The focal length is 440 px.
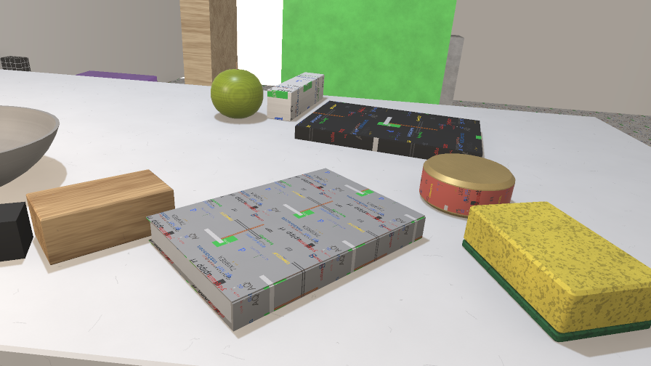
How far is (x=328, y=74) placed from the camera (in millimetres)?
1766

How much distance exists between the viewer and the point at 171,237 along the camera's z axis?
0.985 feet

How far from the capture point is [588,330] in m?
0.26

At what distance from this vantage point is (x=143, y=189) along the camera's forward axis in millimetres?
330

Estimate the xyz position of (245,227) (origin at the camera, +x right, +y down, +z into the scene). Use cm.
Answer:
(-5.8, 3.2, 31.8)

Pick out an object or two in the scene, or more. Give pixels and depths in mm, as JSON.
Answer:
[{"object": "sponge", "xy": [560, 270], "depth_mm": 265}, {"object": "book", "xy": [391, 131], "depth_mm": 576}, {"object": "block", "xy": [96, 213], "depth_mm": 304}]

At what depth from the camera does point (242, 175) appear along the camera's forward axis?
17.95 inches

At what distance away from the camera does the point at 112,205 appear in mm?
309

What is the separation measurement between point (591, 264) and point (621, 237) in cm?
14.6

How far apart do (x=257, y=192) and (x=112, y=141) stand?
0.25m

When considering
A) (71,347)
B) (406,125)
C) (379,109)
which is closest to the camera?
(71,347)

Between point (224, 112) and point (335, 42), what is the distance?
1.20 meters

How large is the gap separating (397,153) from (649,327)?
31.7 cm

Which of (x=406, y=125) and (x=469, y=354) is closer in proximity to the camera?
(x=469, y=354)

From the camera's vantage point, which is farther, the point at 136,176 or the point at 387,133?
the point at 387,133

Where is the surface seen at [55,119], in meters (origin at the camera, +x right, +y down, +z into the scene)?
(-0.261, -0.062, 0.428)

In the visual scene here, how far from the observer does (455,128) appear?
0.60 metres

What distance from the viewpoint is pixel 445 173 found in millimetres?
402
